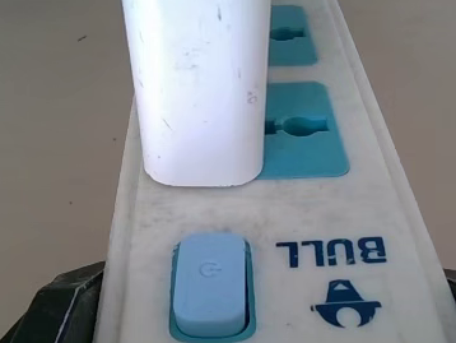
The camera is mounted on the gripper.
[request] Using the camera axes x right, y down, z forward, what are the x, y, z coordinates of the blue switch in inches?
[reply] (-0.1, 0.2, 3.1)
